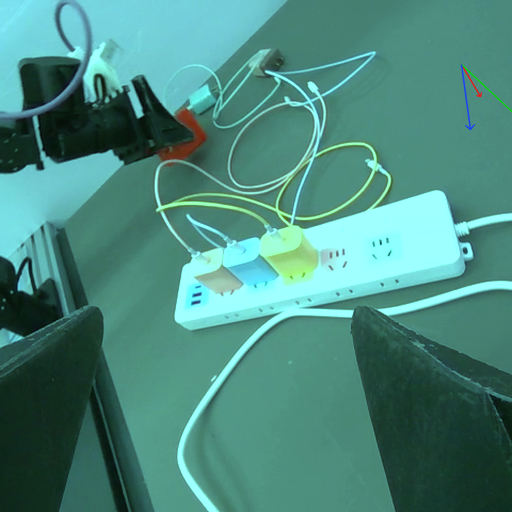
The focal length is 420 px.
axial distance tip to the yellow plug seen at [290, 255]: 0.171 metres
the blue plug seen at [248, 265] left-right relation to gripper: Right
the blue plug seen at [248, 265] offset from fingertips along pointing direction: 0.177 metres
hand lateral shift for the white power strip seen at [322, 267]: Right 0.087 metres
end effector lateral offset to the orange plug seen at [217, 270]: Left 0.015 metres
